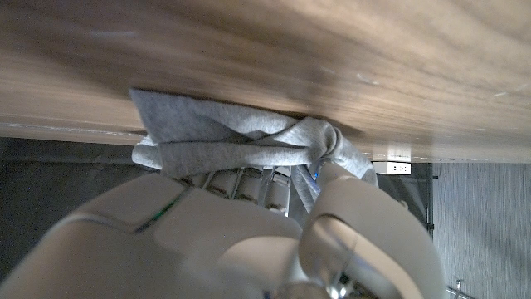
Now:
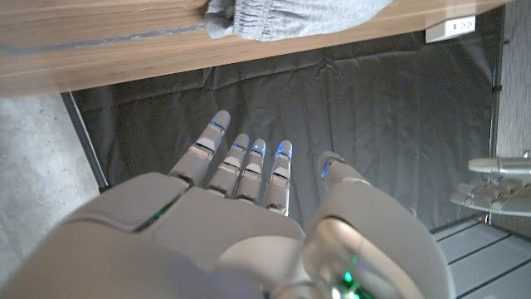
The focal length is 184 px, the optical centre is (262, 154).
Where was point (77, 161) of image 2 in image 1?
out of view
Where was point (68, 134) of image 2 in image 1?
out of view
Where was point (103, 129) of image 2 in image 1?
out of view
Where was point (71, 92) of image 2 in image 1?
out of view
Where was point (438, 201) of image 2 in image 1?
out of view
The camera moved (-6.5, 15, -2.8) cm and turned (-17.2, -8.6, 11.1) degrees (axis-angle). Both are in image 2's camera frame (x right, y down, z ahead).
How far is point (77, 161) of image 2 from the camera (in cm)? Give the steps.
Match in image 1: out of view, so can't triangulate
Estimated depth ≈ 55.0 cm
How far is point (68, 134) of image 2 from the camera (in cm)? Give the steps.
Match in image 1: out of view, so can't triangulate
Estimated depth ≈ 52.9 cm
